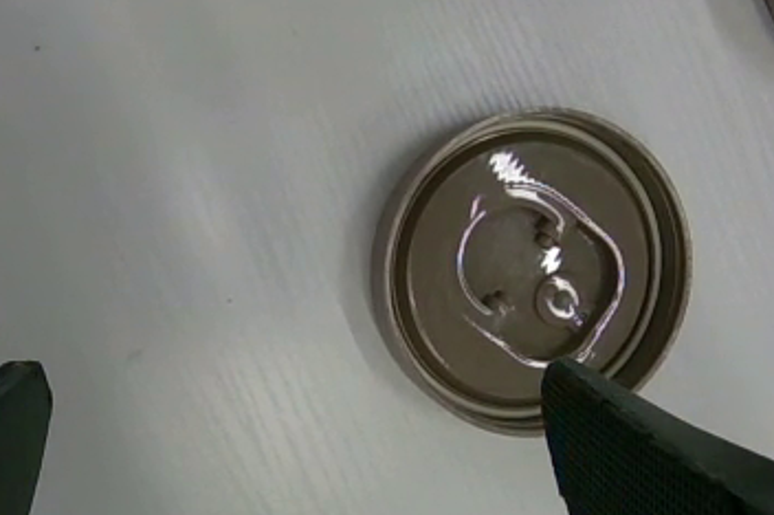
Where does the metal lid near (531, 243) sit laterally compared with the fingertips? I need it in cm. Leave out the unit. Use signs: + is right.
8.8

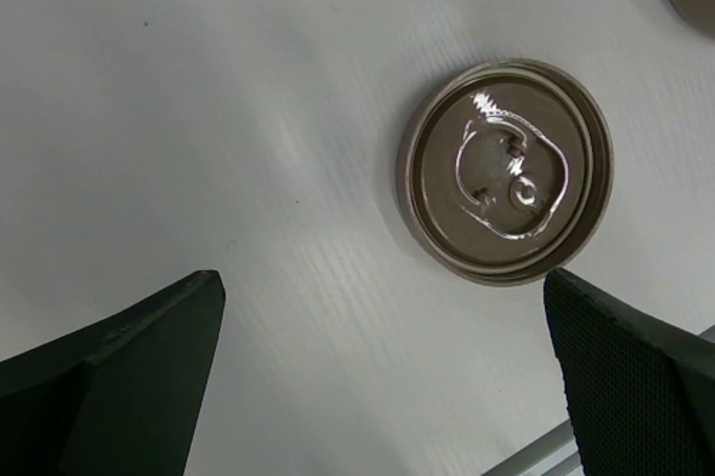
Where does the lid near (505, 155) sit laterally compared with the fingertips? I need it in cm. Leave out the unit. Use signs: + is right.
6.6

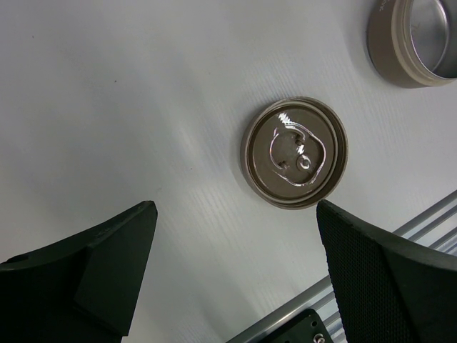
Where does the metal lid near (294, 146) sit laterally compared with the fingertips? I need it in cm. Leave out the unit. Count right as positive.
6.3

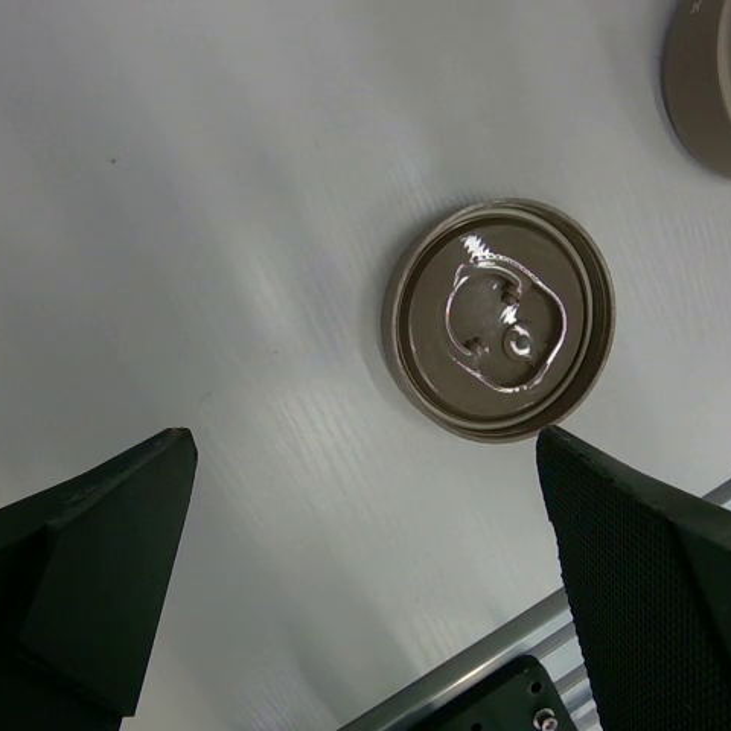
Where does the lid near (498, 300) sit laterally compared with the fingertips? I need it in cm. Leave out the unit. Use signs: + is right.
6.7

